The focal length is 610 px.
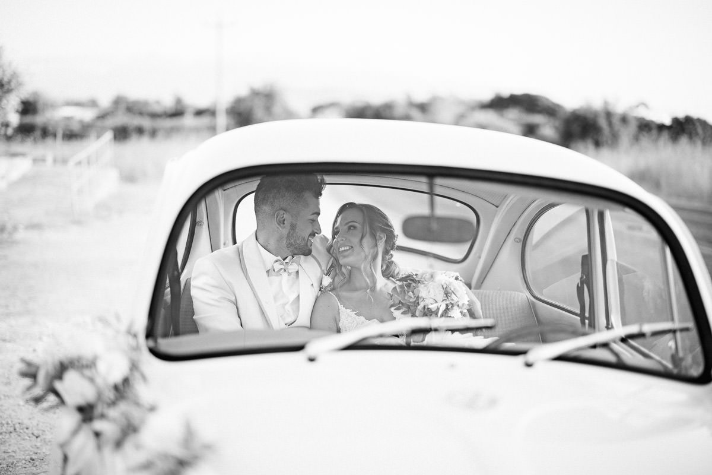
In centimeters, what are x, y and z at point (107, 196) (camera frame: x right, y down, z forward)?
(-768, -125, 1873)

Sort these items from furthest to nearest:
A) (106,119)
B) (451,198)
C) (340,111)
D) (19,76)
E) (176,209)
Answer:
(340,111) > (106,119) > (19,76) > (451,198) > (176,209)

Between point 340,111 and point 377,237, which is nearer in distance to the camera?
point 377,237

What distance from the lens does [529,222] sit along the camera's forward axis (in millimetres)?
2736

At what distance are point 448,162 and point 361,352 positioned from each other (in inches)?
26.6

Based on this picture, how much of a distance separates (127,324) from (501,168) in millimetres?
1251

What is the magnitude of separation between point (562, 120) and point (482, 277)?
27062 millimetres

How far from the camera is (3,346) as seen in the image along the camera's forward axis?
6090 millimetres

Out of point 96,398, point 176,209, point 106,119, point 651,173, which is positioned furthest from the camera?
point 106,119

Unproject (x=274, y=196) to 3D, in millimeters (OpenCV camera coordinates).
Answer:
(-300, -149, 2229)

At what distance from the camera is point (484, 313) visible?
254 cm

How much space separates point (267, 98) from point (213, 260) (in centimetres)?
3139

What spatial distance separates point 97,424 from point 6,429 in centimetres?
318

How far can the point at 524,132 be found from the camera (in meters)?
28.8

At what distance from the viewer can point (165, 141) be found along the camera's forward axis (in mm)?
25781

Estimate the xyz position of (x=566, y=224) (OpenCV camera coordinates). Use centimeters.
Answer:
(84, -5, 243)

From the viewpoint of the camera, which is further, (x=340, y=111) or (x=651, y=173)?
(x=340, y=111)

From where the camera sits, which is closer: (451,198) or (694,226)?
(451,198)

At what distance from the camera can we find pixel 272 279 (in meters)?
2.42

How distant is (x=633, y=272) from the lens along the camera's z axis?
7.24 feet

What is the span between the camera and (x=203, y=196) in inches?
77.5

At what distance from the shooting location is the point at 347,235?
2.48m

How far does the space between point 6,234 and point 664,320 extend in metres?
14.7
